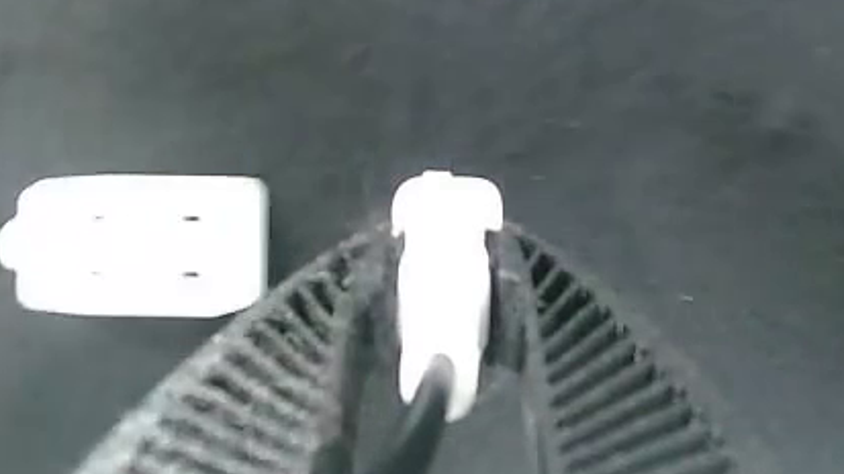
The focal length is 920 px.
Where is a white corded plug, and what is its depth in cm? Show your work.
Location: (446, 301)
Opposite edges: (397, 296), (491, 296)
Size in the image = 491 - 397 = 94 px
Physical size ~ 1.2 cm
Depth = focal length * physical size / size in the image = 920 * 1.2 / 94 = 11.7 cm
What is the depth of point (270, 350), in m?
0.102
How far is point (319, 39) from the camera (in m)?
0.213
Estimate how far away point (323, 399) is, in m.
0.096
